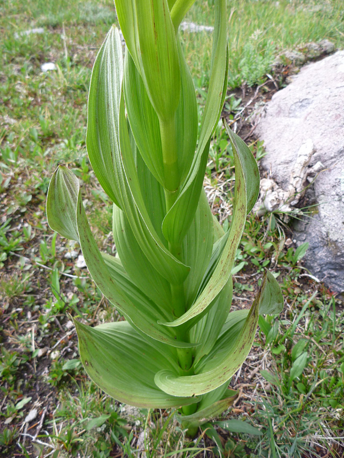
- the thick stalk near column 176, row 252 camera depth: 623 millimeters
